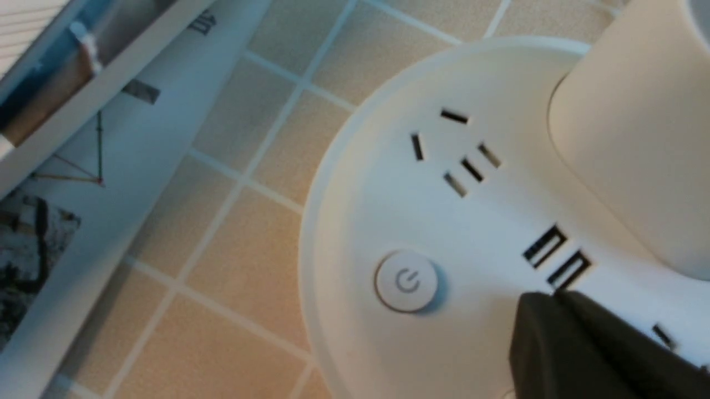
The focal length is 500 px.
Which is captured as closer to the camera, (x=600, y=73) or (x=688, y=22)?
(x=688, y=22)

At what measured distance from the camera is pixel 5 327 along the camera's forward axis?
14.3 cm

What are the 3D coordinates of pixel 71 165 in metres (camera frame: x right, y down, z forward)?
(-0.089, -0.013, 0.153)

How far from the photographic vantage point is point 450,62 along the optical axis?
137mm

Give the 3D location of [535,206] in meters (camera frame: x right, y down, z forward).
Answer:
(0.043, 0.000, 0.128)

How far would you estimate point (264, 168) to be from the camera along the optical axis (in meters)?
0.159

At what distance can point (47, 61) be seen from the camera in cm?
12.7

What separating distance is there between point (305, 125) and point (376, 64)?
0.103 ft

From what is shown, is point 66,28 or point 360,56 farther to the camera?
point 360,56

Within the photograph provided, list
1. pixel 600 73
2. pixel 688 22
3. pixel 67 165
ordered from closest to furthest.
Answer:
1. pixel 688 22
2. pixel 600 73
3. pixel 67 165

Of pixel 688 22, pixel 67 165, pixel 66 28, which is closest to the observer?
pixel 688 22

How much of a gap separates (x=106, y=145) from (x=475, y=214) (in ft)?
0.370

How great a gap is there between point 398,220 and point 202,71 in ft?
0.279

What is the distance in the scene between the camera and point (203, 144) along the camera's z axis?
0.159 m

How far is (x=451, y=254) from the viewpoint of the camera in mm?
125

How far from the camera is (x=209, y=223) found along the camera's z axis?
15.5 cm

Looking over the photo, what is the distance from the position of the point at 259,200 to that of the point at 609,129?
0.099 metres

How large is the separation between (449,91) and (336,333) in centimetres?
6.9

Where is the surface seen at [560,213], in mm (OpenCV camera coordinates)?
(49, 1, 128)

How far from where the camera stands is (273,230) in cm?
15.5

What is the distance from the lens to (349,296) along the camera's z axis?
0.124 m

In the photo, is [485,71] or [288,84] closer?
[485,71]
